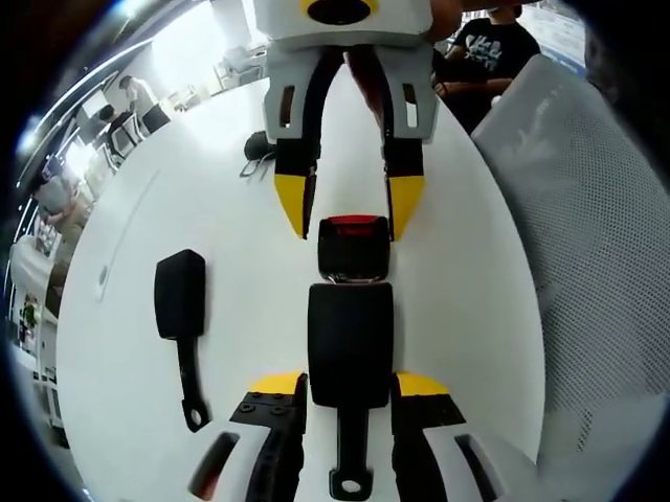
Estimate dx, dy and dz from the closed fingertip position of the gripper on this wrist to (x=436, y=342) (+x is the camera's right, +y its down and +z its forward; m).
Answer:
(0.055, -0.009, 0.015)

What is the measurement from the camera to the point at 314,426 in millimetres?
114

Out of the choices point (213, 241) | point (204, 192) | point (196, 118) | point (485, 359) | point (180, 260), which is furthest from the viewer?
point (196, 118)

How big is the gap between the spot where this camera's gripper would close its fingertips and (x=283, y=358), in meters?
0.049

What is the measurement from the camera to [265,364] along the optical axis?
0.133 m

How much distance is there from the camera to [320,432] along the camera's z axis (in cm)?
11.2

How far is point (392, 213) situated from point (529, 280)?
0.133m

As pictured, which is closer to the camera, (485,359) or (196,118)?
(485,359)

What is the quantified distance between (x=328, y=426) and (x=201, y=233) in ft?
0.659

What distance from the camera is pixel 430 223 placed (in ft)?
0.551

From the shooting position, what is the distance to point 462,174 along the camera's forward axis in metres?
0.191

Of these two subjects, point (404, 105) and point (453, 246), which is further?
point (453, 246)

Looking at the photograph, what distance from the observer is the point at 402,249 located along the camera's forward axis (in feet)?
0.525

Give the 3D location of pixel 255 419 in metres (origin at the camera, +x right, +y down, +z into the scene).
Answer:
(-0.032, 0.054, 0.060)

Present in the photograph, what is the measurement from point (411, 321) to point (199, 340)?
0.161 metres

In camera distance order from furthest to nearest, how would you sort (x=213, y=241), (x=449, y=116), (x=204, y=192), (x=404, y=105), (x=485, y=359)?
(x=449, y=116), (x=204, y=192), (x=213, y=241), (x=485, y=359), (x=404, y=105)

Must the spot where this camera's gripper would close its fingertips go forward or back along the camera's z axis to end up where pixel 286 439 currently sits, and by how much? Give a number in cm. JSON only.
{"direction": "back", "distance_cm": 6.2}

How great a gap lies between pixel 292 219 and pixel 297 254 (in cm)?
3.2

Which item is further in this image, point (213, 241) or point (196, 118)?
point (196, 118)

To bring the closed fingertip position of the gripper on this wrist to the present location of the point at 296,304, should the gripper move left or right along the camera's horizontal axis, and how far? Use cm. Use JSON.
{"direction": "left", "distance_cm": 3.8}

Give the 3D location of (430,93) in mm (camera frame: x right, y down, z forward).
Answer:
(48, -98, 90)

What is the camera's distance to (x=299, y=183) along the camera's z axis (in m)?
0.127

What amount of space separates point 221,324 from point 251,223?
0.300 feet

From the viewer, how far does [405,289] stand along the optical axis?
14.8 cm

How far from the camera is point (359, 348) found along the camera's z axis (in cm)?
10.5

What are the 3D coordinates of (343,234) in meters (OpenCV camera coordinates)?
(-0.002, -0.021, 0.142)
